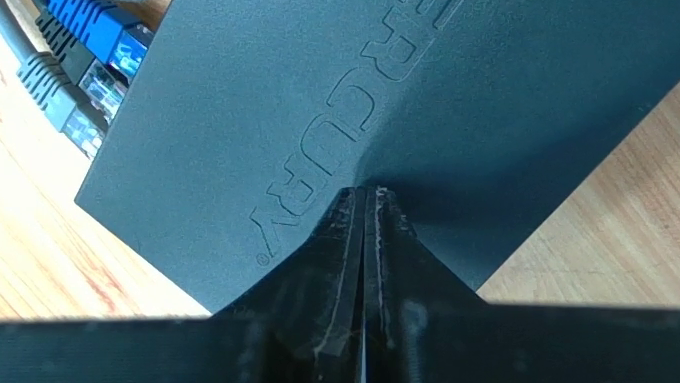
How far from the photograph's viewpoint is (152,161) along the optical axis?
16.9 cm

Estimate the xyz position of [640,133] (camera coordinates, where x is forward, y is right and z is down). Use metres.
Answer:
(0.151, 0.072, -0.014)

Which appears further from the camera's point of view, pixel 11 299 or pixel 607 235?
pixel 11 299

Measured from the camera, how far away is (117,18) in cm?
17.0

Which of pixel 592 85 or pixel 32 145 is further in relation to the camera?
pixel 32 145

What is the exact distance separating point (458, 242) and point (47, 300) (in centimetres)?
16.7

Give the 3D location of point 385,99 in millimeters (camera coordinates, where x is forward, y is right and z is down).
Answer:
(141, 10, -20)

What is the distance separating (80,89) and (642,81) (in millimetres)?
148

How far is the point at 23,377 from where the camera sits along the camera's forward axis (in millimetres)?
34

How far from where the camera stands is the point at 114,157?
172 mm

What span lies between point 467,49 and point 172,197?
87mm

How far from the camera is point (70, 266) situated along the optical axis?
0.23 m

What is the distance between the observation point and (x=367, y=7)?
0.14 metres

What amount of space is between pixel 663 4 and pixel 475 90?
39mm

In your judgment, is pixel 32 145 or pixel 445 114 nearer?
pixel 445 114

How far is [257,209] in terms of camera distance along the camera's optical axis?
0.16m

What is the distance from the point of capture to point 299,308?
0.275 ft

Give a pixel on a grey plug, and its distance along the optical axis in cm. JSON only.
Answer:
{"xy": [50, 94], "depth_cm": 18.9}
